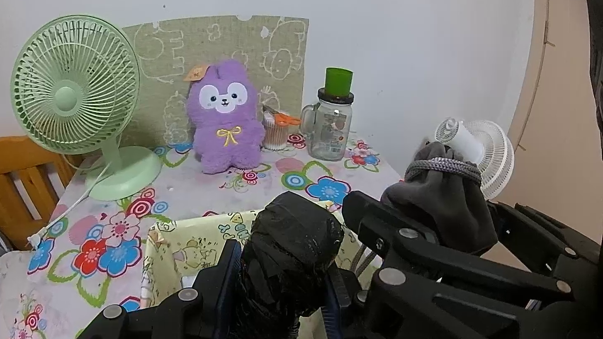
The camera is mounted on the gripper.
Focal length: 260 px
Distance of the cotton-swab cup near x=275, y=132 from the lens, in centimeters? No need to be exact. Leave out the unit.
53

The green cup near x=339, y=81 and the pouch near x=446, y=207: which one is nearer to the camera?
pouch

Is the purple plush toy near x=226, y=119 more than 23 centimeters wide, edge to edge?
No.

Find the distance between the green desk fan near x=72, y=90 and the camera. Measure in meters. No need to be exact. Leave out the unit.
0.24

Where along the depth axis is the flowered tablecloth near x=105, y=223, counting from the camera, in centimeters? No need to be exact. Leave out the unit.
35

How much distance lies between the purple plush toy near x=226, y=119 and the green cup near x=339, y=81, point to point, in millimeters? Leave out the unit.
220

